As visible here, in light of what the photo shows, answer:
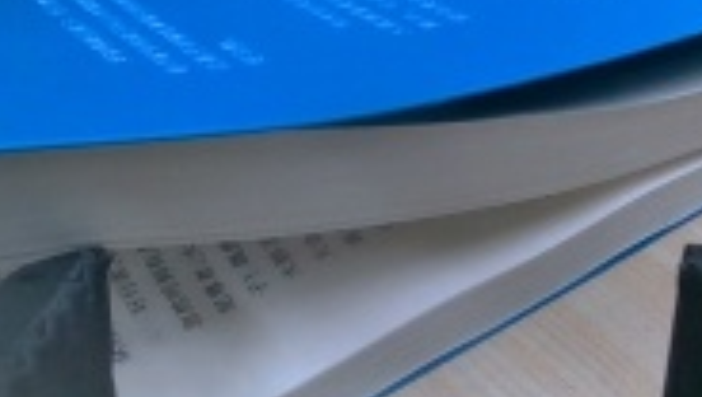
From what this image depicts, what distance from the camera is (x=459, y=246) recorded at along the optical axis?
155mm

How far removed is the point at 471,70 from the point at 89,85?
4.9 cm

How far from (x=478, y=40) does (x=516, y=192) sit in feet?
0.089

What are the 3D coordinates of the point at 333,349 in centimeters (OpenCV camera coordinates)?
(-0.3, 2.6, 14.1)

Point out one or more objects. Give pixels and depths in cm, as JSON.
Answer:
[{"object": "thick blue-covered paperback book", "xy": [310, 36], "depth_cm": 12.0}]

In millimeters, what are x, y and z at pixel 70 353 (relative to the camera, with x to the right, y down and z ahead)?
(-29, 16, 83)

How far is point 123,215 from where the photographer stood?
99 millimetres

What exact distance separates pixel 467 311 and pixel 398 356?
0.61 inches

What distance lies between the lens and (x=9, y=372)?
70 millimetres

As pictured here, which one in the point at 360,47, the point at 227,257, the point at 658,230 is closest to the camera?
the point at 360,47

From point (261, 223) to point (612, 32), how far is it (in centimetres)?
6.3

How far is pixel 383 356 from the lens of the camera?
0.146 metres

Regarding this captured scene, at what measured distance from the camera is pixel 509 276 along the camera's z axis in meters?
0.154

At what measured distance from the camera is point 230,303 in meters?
0.145

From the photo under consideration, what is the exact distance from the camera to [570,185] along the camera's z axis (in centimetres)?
14.7

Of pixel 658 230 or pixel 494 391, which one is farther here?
pixel 658 230

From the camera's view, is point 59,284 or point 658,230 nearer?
point 59,284

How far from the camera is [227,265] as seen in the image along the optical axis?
14.6 centimetres
